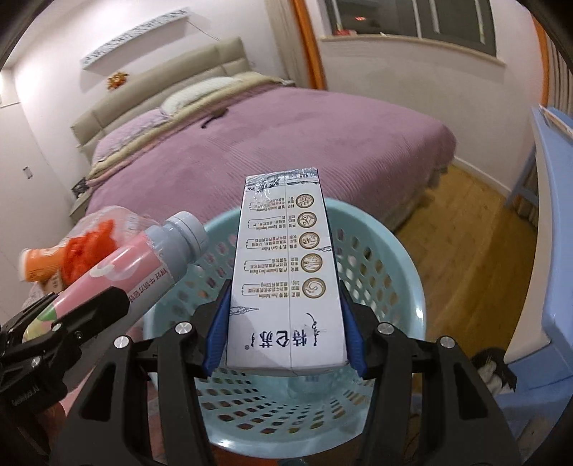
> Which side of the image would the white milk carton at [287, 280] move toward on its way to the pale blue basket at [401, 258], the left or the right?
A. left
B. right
B
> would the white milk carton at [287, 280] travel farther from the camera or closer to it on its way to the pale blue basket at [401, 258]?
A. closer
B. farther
B
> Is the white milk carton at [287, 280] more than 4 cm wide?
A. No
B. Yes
B
